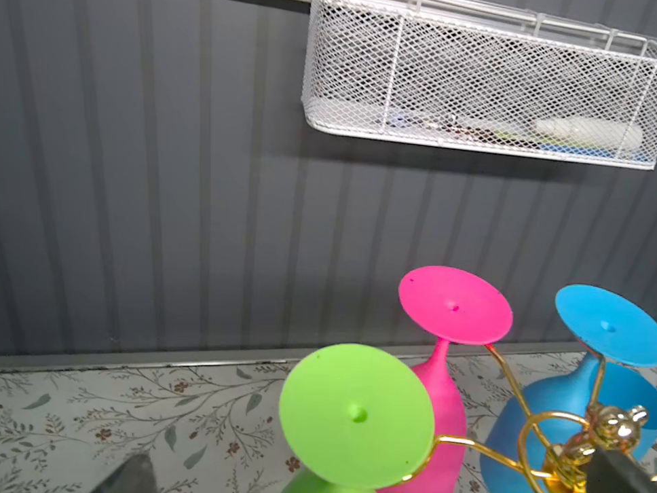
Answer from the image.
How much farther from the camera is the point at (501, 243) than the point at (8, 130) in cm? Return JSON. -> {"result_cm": 15.9}
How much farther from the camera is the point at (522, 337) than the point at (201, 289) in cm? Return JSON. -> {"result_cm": 13.3}
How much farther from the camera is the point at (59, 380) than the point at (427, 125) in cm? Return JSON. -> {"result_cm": 18.6}
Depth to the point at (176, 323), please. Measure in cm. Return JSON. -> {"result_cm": 66.4}
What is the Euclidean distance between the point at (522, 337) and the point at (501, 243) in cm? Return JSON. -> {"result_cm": 20.2}
